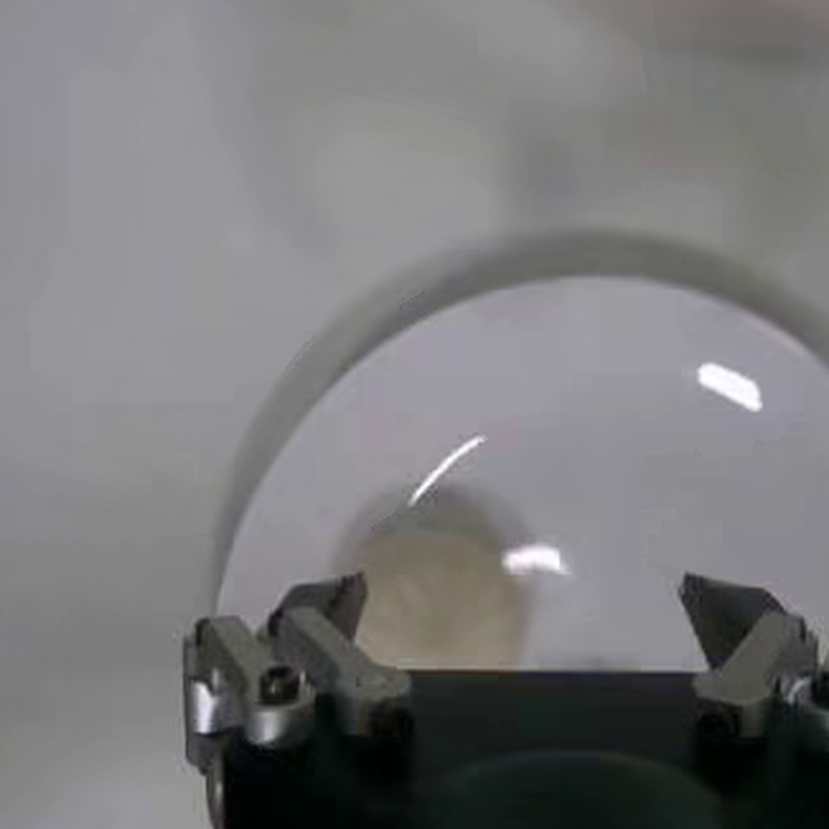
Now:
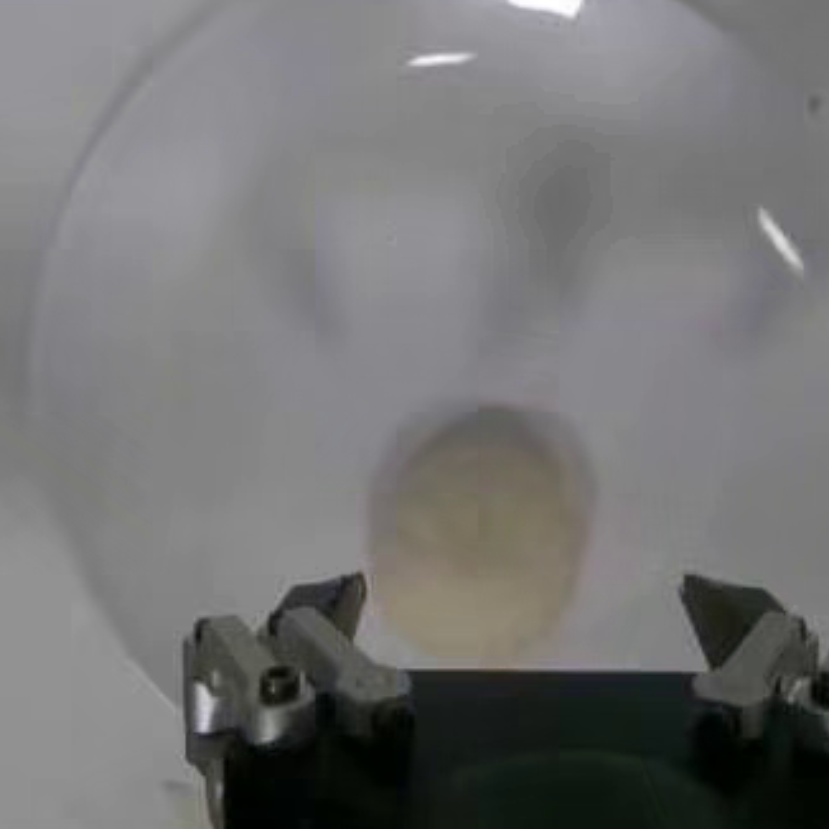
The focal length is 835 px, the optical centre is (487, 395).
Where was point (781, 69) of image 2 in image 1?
out of view
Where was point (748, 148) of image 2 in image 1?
[814, 427]
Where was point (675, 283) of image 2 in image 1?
[752, 542]
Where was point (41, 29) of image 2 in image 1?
[204, 355]
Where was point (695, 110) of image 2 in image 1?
[767, 398]
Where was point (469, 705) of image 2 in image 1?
on the gripper
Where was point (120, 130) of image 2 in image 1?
[281, 457]
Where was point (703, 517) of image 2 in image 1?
hidden
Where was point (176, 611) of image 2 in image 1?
out of view
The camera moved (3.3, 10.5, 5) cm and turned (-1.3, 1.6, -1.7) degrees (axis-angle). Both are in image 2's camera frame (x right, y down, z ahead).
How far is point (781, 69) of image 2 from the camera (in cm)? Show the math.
Same point in image 1: out of view, so can't triangulate
Depth ≈ 33.9 cm
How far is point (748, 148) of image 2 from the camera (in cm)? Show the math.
Same point in image 1: (814, 427)
Lens distortion: small
With the camera's turn undone = (814, 427) rotated by (1.3, -1.6, 1.7) degrees = (786, 417)
Disparity in y = 417 - 148 = 269 px
Pixels from centre = 417 - 395 = 22 px
Depth = (focal length · move down - pixels from centre · move ahead) / disparity = (835 · 10.5 - 22 · 5) / 269 = (8767.5 - 110) / 269 = 8657.5 / 269 = 32.2 cm
